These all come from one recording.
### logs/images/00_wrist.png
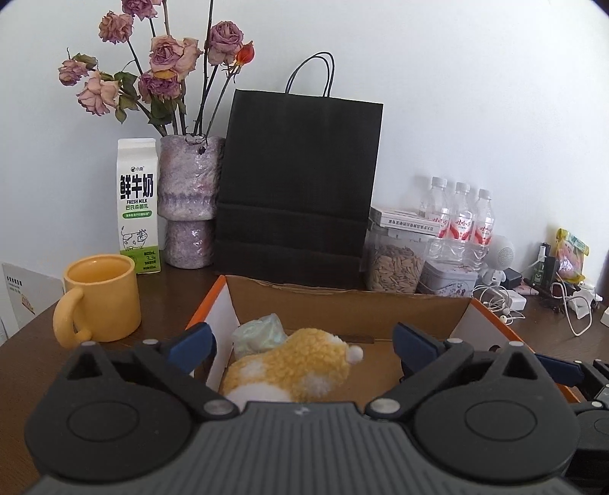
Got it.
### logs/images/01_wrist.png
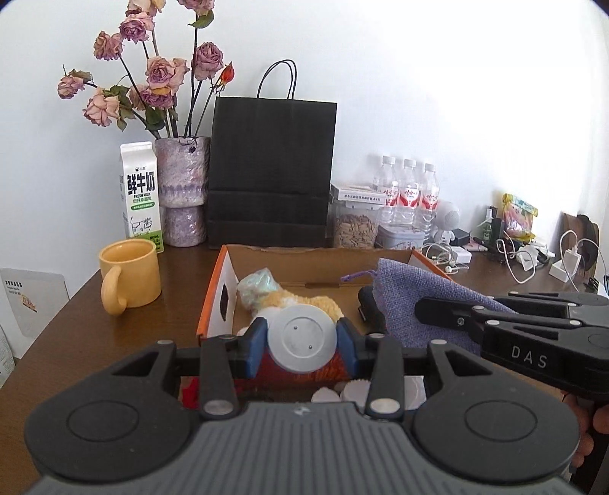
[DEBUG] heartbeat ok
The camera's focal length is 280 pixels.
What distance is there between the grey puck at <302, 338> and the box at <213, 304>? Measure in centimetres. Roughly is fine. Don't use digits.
Seventeen centimetres
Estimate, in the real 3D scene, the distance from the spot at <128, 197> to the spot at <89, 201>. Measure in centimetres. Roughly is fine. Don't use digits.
Twenty-nine centimetres
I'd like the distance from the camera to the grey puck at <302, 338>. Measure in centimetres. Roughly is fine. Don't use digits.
Fourteen centimetres
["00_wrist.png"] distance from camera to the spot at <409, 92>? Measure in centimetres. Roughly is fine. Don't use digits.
Forty-nine centimetres
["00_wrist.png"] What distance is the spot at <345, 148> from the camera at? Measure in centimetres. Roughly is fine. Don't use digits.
Forty-three centimetres
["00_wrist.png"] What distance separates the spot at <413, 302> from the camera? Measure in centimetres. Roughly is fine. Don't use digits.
Thirty-three centimetres
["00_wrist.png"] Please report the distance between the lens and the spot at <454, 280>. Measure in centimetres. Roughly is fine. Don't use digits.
Forty-seven centimetres
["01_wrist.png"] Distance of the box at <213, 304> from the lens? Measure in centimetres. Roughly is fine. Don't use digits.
Twenty-nine centimetres
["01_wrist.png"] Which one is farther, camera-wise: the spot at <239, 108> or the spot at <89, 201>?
The spot at <89, 201>
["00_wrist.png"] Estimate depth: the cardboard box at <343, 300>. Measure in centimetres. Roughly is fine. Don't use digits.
Thirty-two centimetres
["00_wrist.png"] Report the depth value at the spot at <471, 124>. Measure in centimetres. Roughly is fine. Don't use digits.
Fifty-one centimetres
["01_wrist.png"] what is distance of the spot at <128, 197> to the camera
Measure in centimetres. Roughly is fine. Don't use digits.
Forty-seven centimetres
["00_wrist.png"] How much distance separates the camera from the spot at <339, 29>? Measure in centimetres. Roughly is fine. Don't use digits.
Forty-five centimetres
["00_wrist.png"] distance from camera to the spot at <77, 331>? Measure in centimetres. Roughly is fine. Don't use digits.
Twenty-three centimetres
